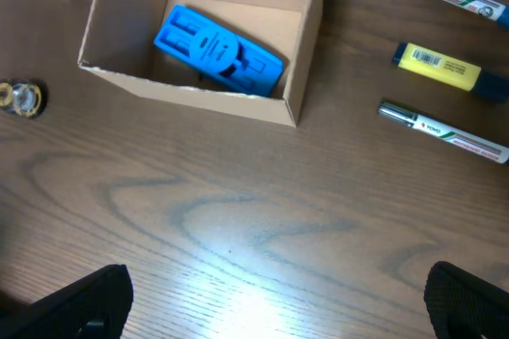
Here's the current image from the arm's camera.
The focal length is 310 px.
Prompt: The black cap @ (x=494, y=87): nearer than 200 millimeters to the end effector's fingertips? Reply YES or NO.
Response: NO

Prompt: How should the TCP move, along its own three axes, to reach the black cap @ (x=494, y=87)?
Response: 210 millimeters to the right / 21 millimeters up / 238 millimeters forward

